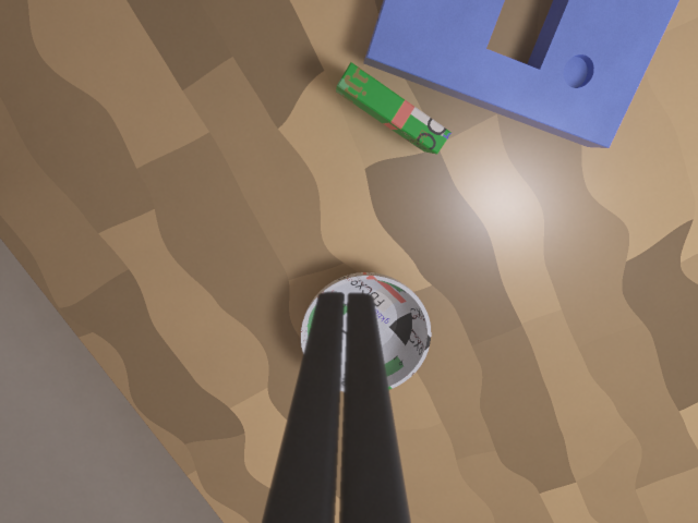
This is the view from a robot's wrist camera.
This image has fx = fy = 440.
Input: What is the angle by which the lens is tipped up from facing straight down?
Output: 17 degrees
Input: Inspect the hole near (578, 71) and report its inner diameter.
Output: 1.8 centimeters
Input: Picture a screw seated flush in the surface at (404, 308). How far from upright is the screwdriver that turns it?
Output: 40 degrees
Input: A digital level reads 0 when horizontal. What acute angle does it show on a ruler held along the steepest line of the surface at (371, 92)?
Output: 0 degrees
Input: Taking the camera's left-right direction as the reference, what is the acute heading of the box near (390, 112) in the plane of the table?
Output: 33 degrees
